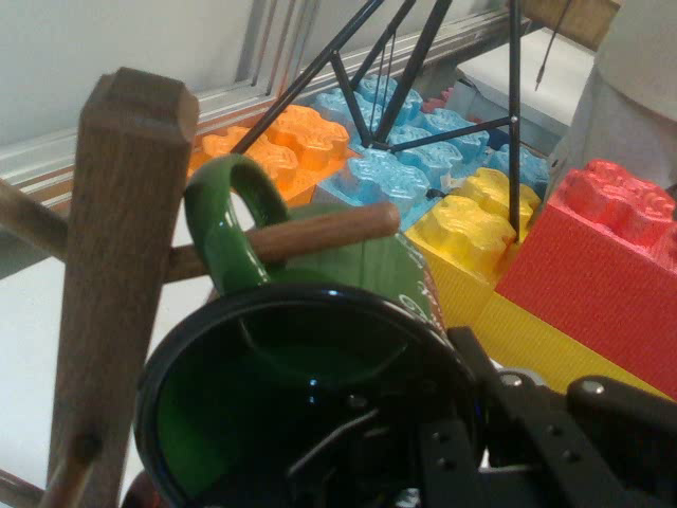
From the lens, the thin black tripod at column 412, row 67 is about 983 mm away.
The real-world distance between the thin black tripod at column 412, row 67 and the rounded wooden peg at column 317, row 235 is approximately 875 mm.
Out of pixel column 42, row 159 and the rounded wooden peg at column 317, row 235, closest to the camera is the rounded wooden peg at column 317, row 235.
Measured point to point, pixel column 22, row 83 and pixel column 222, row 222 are 660 mm apart.
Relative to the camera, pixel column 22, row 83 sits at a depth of 700 mm.
